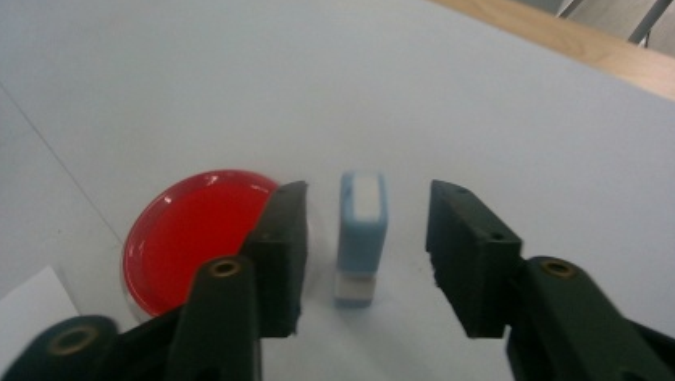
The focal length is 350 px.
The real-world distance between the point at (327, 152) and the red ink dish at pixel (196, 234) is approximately 3.3 inches.
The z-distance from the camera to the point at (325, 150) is 7.9 inches.
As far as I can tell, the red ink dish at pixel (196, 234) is 6.1 inches from the camera.
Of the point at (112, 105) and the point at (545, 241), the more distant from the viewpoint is the point at (112, 105).
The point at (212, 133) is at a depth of 8.2 inches.
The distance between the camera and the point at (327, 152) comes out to 7.9 inches.
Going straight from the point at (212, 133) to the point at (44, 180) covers 3.6 inches.
